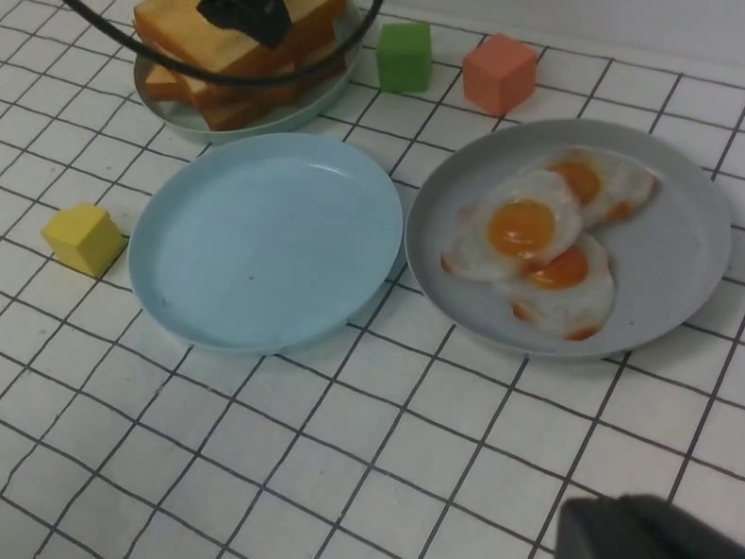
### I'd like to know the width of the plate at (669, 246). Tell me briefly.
Just about 18.9 cm.

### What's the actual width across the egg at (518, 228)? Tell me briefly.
roughly 8.8 cm

